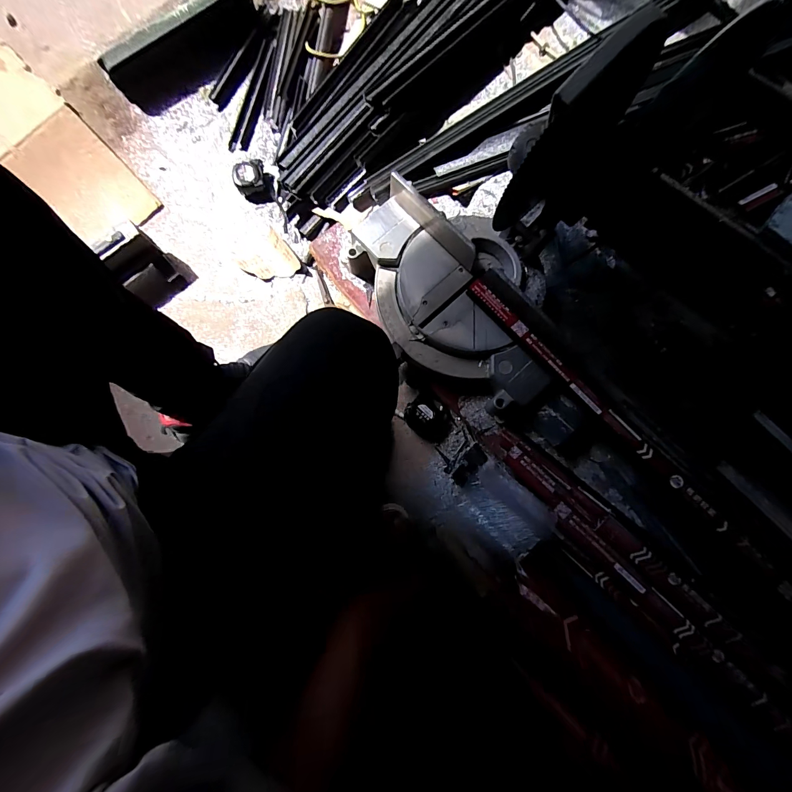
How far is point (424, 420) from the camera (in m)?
0.727
